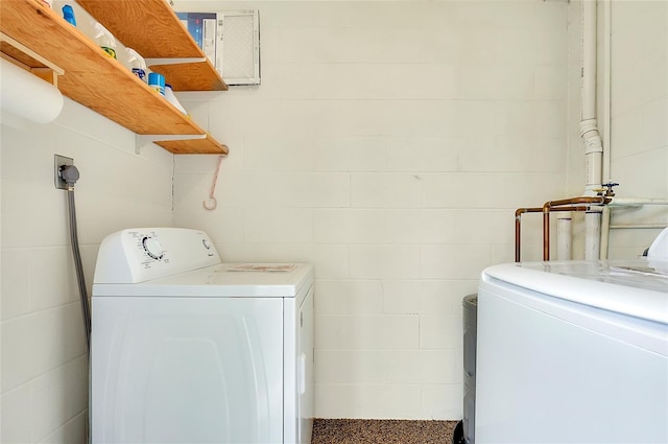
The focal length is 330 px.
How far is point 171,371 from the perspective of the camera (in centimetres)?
97

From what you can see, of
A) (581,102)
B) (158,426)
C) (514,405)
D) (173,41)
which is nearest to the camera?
(514,405)

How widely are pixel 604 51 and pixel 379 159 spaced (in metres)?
1.13

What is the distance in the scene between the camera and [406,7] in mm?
1708

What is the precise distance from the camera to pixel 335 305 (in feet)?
5.62

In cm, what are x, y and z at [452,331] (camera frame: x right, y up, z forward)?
(61, -57, 170)

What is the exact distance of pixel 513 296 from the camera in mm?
800

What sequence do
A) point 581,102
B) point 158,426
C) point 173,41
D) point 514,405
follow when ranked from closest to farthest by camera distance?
point 514,405 → point 158,426 → point 173,41 → point 581,102

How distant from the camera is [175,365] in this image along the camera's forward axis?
97 cm

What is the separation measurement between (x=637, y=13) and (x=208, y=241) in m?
2.10

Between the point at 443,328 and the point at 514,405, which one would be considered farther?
the point at 443,328

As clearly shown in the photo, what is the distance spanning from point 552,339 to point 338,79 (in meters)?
1.49

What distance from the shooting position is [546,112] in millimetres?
1716

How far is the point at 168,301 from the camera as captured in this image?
979mm

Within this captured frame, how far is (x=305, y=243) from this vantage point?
1.71m

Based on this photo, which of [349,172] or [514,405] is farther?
[349,172]

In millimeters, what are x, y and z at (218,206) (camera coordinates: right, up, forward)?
(-604, 82, 1728)

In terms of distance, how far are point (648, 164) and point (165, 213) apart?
215 centimetres

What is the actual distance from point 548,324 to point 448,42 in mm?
1543

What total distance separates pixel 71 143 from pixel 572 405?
1494 millimetres

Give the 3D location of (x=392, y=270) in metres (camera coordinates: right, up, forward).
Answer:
(0.31, -0.25, 1.71)

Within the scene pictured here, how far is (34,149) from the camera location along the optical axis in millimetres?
933

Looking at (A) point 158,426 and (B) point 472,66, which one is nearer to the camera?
(A) point 158,426
